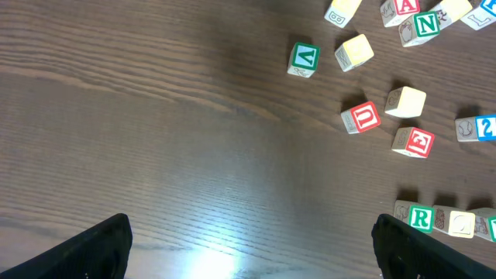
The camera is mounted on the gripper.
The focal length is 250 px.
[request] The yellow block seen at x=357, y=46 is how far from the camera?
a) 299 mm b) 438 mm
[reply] a
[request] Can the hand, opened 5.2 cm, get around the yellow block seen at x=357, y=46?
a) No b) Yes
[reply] b
